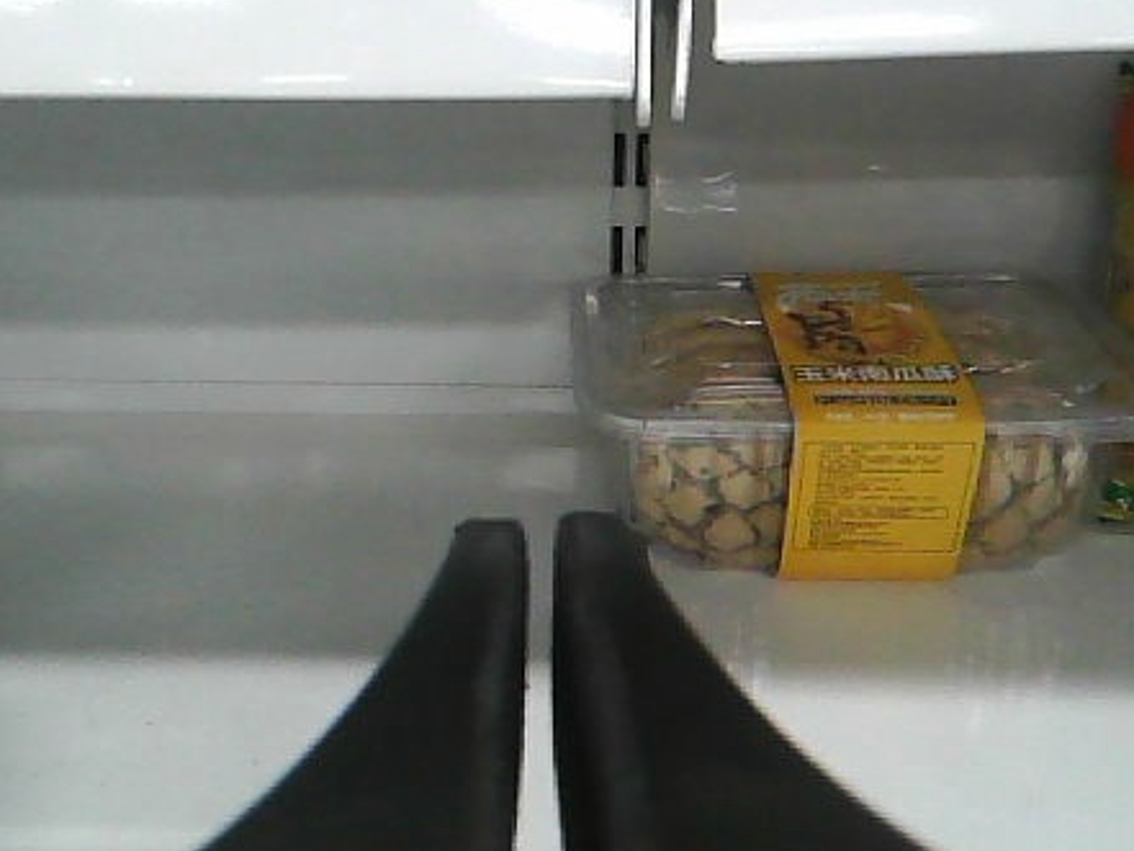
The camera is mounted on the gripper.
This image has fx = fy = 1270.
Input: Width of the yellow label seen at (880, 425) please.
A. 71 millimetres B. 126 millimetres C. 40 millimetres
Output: A. 71 millimetres
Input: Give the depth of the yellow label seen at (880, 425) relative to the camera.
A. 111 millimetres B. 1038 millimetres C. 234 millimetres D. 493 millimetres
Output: D. 493 millimetres
